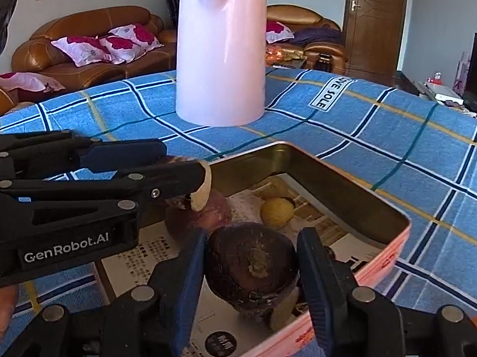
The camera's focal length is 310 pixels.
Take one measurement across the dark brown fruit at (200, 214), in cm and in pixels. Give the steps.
Physical size ≈ 4.9 cm
Endpoints: (166, 229), (228, 203)
Size in pixels = √((228 - 166)² + (229 - 203)²) = 67 px
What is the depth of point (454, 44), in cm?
220.8
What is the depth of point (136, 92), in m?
0.471
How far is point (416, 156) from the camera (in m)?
0.350
